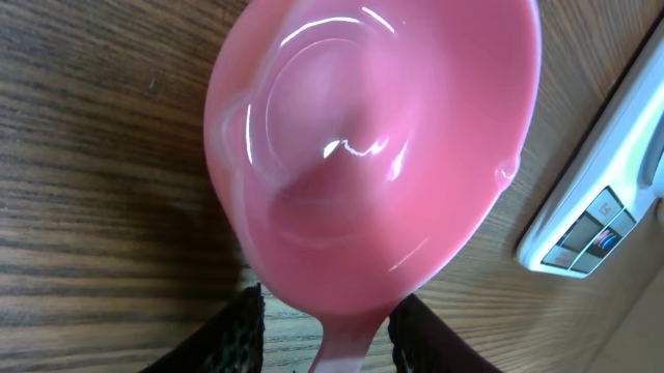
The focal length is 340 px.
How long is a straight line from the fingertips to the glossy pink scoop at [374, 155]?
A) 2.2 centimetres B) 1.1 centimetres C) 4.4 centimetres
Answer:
C)
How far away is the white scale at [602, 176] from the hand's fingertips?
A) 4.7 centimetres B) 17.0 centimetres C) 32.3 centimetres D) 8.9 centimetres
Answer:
B)
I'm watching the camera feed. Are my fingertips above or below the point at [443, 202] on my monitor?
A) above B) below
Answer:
B)
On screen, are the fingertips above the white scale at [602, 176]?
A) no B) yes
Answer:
A)
